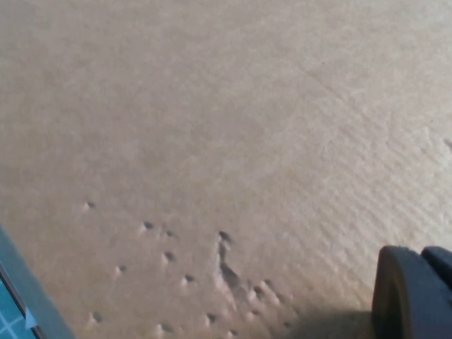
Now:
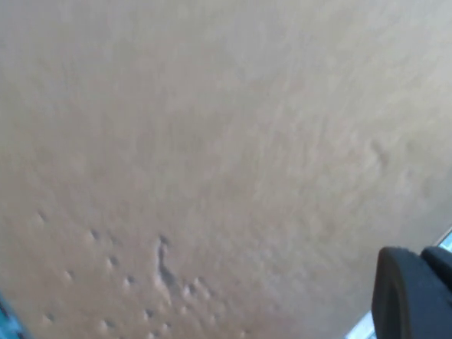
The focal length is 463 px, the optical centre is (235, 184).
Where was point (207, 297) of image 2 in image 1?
[276, 303]
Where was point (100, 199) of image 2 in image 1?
[153, 189]
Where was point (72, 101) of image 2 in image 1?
[120, 84]
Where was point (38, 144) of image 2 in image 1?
[84, 127]
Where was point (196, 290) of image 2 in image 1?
[263, 294]
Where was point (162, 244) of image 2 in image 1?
[223, 240]
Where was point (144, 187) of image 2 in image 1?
[200, 177]
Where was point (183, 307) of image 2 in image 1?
[249, 312]
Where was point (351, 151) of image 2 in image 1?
[424, 147]
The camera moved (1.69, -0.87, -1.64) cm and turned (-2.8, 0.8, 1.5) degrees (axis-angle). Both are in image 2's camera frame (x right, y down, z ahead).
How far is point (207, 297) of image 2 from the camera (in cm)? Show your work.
In image 1: (276, 303)
Lens distortion: small
Corrected for the turn = (276, 303) rotated by (2.8, -0.8, -1.5) degrees = (272, 278)
Disparity in x = 272 - 207 = 65 px
Pixels from centre = 272 - 235 = 37 px
Depth = (focal length × move right - pixels from centre × move ahead) / disparity = (463 × 1.69 - 37 × (-1.64)) / 65 = (782.47 - (-60.68)) / 65 = 843.15 / 65 = 13.0 cm
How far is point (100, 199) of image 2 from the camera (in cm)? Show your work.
In image 1: (153, 189)
Lens distortion: small
Corrected for the turn = (153, 189) rotated by (2.8, -0.8, -1.5) degrees = (146, 169)
Disparity in x = 146 - 100 = 46 px
Pixels from centre = 146 - 235 = -89 px
Depth = (focal length × move right - pixels from centre × move ahead) / disparity = (463 × 1.69 - (-89) × (-1.64)) / 46 = (782.47 - 145.96) / 46 = 636.51 / 46 = 13.8 cm
